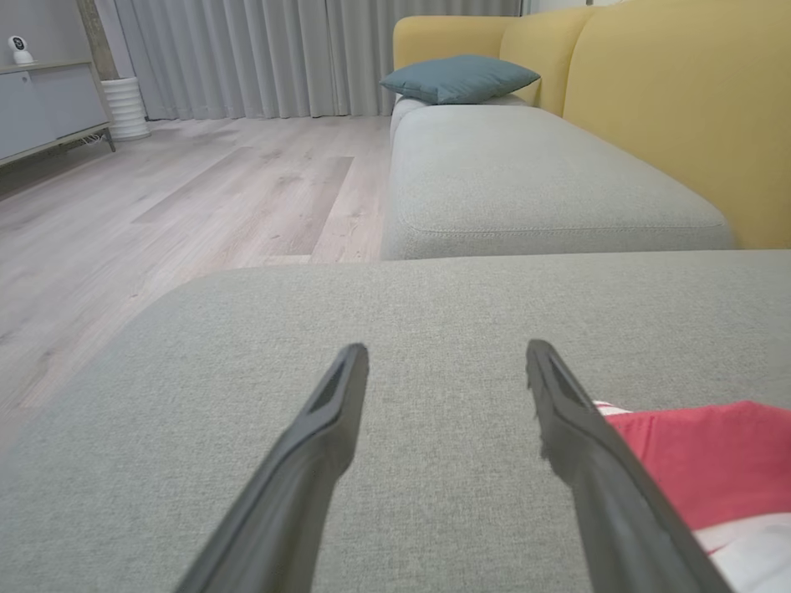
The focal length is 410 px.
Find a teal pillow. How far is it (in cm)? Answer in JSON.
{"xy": [468, 78], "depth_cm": 152.0}
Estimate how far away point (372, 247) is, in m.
1.321
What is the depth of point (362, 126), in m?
2.992
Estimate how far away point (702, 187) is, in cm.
75.8
